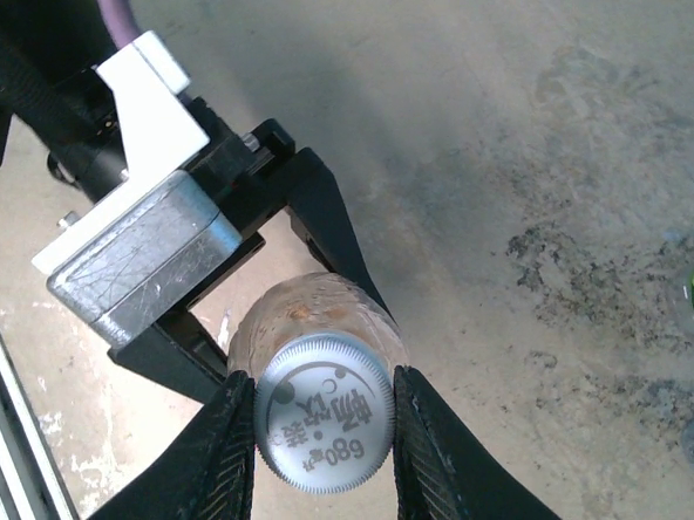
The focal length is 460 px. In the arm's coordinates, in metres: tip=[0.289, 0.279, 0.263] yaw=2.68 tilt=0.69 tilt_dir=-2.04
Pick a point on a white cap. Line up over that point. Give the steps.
White cap: at (325, 399)
Spot straight below the gripper: (326, 392)
Gap right in the image ≈ 0.000 m
Gap up in the image ≈ -0.001 m
Image right, in the arm's axes = (cos(yaw), sin(yaw)) = (cos(2.68), sin(2.68)) = (-0.895, 0.445)
Image up, in the arm's axes = (-sin(yaw), cos(yaw)) = (-0.445, -0.895)
Move = gap right × image right + gap up × image up = 0.000 × (-0.895, 0.445) + (-0.001) × (-0.445, -0.895) = (0.000, 0.001) m
Goal = tip + move = (0.289, 0.279) + (0.000, 0.001) = (0.289, 0.280) m
Length of the move = √(0.000² + 0.001²) = 0.001 m
Lined up to begin with (within 0.02 m)? 0.001 < 0.02, so yes
